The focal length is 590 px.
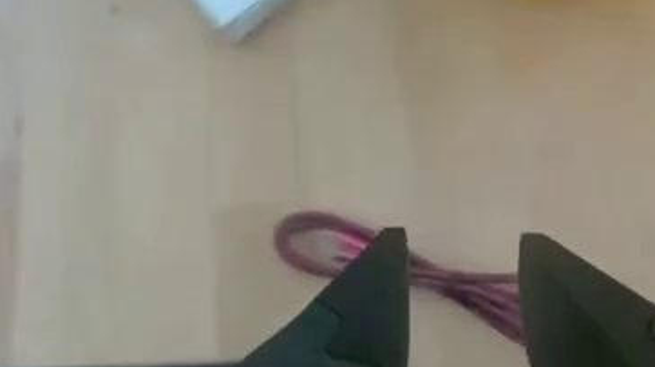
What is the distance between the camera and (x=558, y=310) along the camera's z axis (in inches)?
3.15

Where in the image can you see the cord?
(436, 272)

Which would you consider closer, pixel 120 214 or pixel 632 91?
pixel 632 91

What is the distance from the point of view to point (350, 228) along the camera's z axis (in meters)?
0.255

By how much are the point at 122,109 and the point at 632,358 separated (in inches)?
10.87

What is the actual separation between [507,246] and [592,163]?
5.3cm

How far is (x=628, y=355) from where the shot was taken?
62mm

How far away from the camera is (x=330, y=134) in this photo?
0.272 meters

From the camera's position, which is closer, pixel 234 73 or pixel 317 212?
pixel 317 212

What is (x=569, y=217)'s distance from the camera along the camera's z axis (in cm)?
23.8

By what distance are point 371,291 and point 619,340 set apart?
1.25 inches

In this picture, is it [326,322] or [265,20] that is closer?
[326,322]

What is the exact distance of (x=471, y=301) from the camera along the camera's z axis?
0.235m

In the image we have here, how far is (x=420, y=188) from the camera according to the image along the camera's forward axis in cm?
25.6

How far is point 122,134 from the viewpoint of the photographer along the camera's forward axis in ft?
0.966

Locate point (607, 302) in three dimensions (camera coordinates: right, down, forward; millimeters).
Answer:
(38, 16, 75)

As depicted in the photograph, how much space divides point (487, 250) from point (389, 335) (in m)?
0.182

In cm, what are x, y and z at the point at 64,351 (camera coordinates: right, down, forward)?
(-11.1, 7.2, 27.2)
